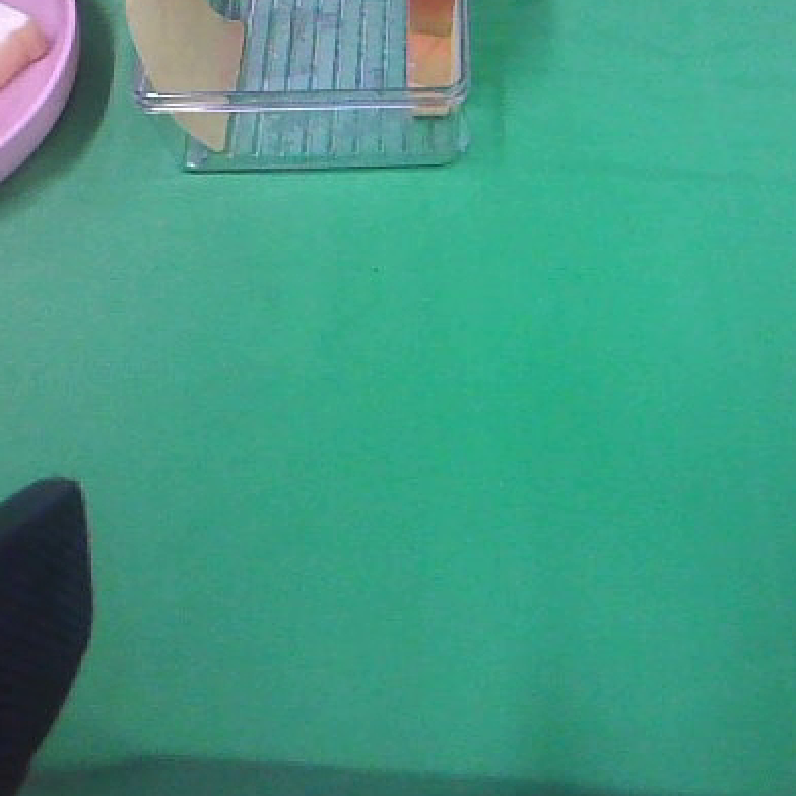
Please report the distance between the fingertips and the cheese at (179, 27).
~35.4 centimetres.

